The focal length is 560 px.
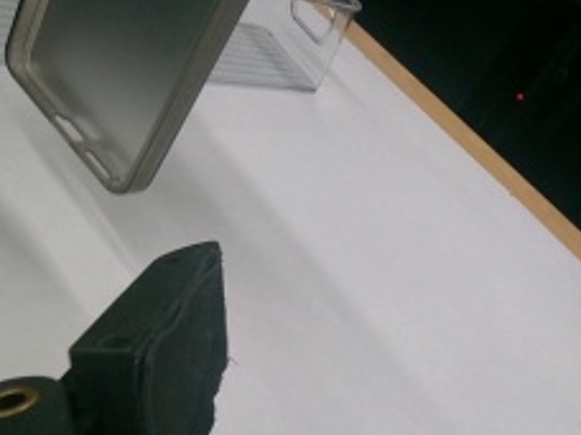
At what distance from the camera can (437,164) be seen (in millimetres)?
430

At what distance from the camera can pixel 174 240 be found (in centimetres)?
26.4

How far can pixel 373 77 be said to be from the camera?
1.664 ft

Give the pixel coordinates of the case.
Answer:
(136, 44)

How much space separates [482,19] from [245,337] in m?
1.461

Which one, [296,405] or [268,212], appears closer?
[296,405]

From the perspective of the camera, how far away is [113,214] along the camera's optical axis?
0.261m

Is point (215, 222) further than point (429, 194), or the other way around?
point (429, 194)

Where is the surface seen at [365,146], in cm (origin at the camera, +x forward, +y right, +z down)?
(40.7, 5.6, -5.2)

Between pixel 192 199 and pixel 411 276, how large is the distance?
0.128 meters

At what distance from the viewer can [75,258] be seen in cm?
23.6

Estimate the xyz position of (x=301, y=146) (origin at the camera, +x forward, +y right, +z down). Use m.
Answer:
(0.372, 0.009, -0.047)

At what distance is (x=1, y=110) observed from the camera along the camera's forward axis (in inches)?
11.27

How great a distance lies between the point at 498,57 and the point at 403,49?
0.913ft

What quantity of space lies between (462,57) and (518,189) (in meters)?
1.135

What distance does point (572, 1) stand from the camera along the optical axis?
1058 millimetres

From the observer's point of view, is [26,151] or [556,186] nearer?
[26,151]

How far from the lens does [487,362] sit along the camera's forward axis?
0.282m
